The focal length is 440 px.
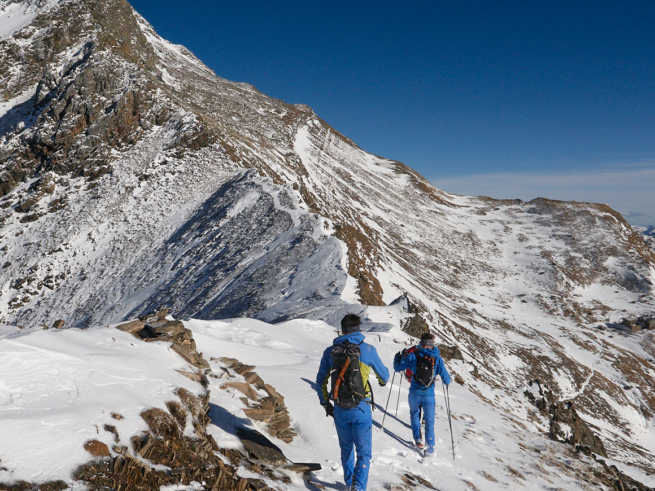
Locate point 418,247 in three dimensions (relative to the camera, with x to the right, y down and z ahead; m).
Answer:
(9.55, 0.13, 51.23)

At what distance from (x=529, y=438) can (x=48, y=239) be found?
33515 millimetres

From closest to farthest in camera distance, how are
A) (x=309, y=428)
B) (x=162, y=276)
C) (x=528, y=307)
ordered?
1. (x=309, y=428)
2. (x=162, y=276)
3. (x=528, y=307)

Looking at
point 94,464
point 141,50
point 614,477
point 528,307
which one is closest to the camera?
point 94,464

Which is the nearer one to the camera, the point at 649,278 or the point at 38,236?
the point at 38,236

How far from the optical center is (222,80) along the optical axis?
2998 inches

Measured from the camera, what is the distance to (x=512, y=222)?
70648 mm

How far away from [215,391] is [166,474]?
306cm

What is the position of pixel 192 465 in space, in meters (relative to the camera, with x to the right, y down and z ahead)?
(-1.81, 2.90, 5.70)

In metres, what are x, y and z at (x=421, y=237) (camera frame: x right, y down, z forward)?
(10.57, -1.00, 54.95)

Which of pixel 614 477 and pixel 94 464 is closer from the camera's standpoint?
pixel 94 464

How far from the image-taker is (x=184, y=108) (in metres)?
41.6

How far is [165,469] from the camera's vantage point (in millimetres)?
5353

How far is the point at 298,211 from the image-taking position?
28.0 m

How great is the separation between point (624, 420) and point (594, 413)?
243 centimetres

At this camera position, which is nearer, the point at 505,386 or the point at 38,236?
the point at 505,386

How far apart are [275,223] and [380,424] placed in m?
18.7

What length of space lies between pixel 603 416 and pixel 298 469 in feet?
90.1

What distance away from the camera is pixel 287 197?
2962 centimetres

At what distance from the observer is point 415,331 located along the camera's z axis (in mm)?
18179

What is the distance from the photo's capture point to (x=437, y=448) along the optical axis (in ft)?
31.7

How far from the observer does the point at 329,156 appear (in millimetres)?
66651

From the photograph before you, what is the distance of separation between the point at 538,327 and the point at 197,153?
32.0m
